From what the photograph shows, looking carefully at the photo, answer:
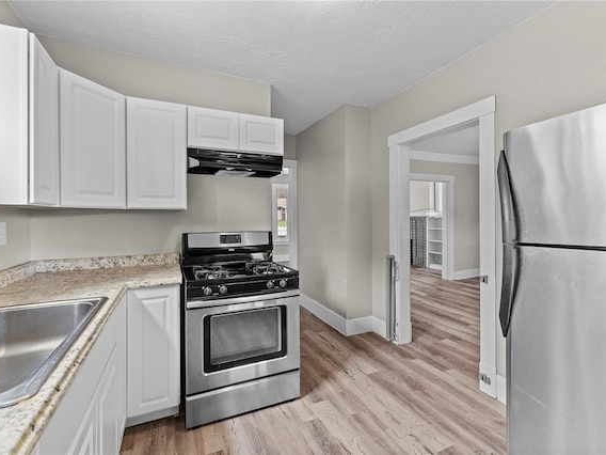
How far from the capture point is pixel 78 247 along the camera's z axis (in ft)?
7.12

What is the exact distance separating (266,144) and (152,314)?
1513mm

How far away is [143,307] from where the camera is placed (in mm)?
1752

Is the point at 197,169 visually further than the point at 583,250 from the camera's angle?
Yes

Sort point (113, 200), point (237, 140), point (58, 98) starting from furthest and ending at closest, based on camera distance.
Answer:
1. point (237, 140)
2. point (113, 200)
3. point (58, 98)

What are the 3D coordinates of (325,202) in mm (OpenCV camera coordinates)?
(286, -318, 3751)

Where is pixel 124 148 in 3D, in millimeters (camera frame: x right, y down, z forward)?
(-1221, -535, 1986)

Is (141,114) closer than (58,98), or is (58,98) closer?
(58,98)

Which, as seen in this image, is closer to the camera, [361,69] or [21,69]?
[21,69]

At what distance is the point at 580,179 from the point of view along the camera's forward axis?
116 centimetres

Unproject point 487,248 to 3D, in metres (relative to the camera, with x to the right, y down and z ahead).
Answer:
(1.35, 0.15, 2.21)

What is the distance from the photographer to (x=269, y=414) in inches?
78.6

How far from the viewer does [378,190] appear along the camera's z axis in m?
3.36

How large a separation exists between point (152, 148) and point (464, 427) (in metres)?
2.77

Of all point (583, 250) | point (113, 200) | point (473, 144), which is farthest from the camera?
point (473, 144)

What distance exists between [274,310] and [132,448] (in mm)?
1114

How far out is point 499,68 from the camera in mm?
2139

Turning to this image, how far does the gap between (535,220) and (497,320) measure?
46.3 inches

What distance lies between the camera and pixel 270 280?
201 centimetres

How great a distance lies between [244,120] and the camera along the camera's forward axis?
237cm

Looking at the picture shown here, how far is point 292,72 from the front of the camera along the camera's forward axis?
2600 mm

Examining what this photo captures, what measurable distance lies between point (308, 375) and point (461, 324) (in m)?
2.24

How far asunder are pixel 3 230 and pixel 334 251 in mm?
2855
